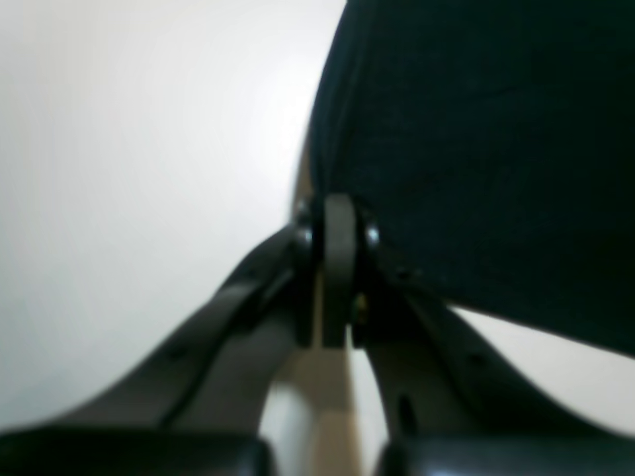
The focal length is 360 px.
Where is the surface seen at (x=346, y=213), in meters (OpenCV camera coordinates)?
(0.009, -0.007, 0.105)

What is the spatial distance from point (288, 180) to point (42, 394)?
0.334 ft

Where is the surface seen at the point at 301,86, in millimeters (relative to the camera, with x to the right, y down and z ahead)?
(-6, -59, 140)

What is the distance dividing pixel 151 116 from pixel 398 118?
92 millimetres

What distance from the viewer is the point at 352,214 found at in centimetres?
10.5

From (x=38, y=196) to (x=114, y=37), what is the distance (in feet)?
0.215

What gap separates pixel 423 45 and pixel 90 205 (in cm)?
14.0

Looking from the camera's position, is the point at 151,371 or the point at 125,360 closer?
the point at 151,371

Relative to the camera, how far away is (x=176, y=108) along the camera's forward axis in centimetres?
13.3

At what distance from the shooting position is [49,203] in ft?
0.397

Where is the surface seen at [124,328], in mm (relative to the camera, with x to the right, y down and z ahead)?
(-61, 29, 115)

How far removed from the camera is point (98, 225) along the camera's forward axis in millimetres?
121

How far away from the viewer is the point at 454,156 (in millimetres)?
141

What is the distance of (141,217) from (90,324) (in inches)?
1.46

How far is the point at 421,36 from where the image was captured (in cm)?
14.8

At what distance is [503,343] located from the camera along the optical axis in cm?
12.8

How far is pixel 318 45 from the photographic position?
144mm

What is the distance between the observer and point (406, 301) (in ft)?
0.253

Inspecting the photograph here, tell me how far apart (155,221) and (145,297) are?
0.026 m

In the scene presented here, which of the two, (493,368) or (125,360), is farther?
(125,360)
